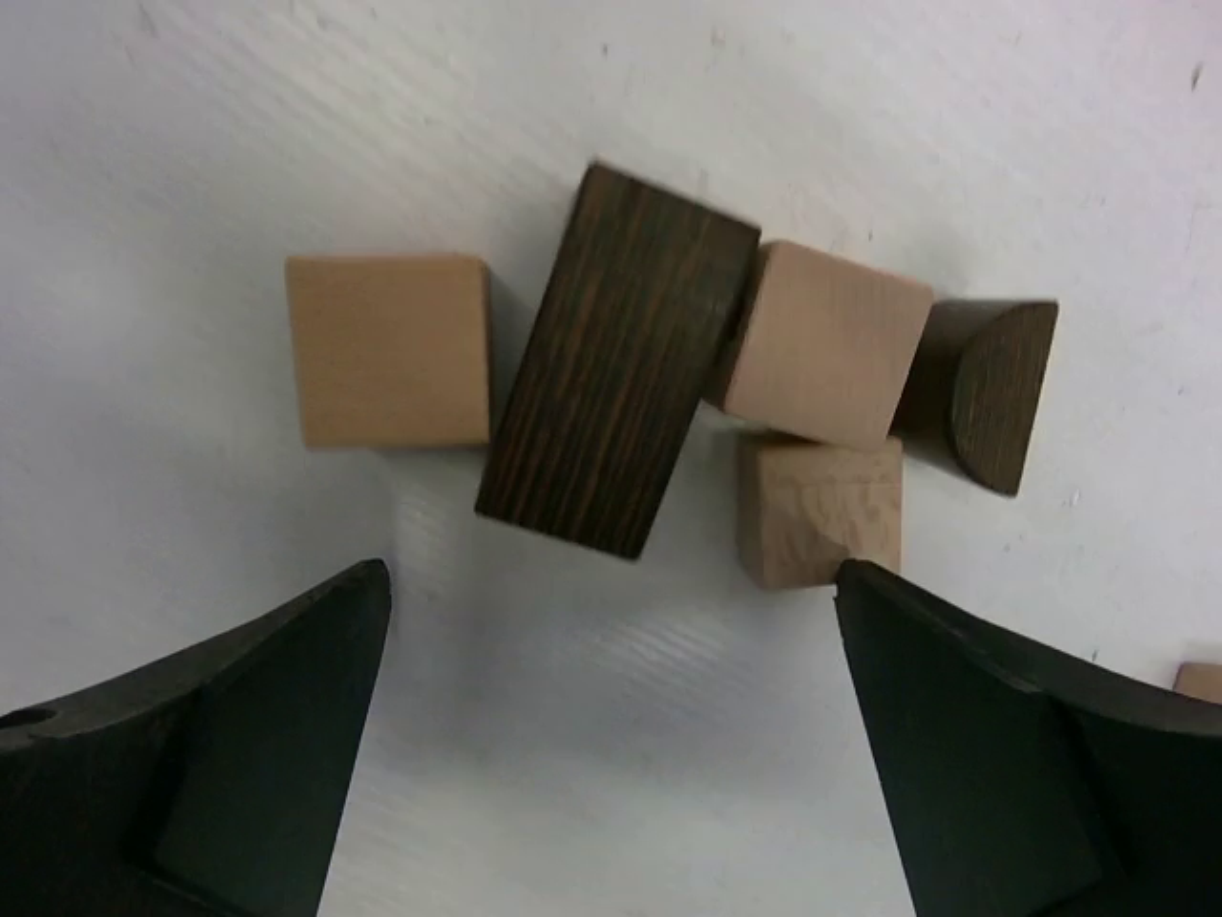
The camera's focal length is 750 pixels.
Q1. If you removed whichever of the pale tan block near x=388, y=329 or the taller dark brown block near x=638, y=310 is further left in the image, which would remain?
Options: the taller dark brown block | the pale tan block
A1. the taller dark brown block

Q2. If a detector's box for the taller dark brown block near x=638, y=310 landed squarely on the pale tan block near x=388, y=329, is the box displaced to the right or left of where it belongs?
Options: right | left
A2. left

